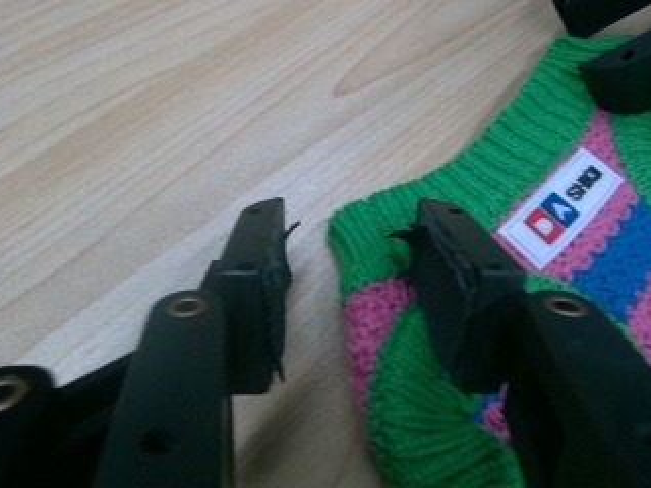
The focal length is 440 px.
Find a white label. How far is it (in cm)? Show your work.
Location: (566, 202)
Edge pixels: (541, 186), (583, 228)
Size in the image = √((583 - 541)² + (228 - 186)²) = 59 px
True size ≈ 1.4 cm
Depth = focal length · true size / size in the image = 440 · 1.4 / 59 = 10.4 cm
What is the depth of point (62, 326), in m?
0.102
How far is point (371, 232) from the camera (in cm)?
10.2
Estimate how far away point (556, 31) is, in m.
0.154
